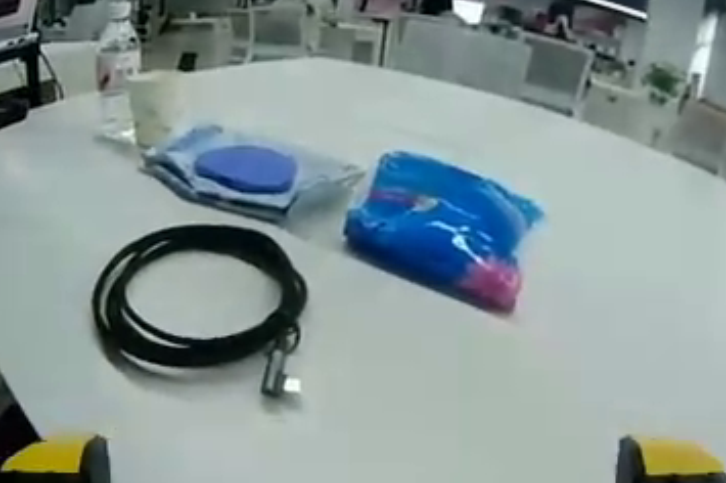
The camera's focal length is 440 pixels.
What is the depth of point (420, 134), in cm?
60.2
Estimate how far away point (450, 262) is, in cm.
28.0
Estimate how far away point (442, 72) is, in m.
1.333
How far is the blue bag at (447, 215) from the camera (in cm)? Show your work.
Actual size ≈ 8.8 cm
Endpoints: (422, 283), (465, 170)
Size in pixels = √((465 − 422)² + (283 − 170)²) = 121 px
Distance from the camera = focal length × actual size / size in pixels = 440 × 8.8 / 121 = 32.0 cm
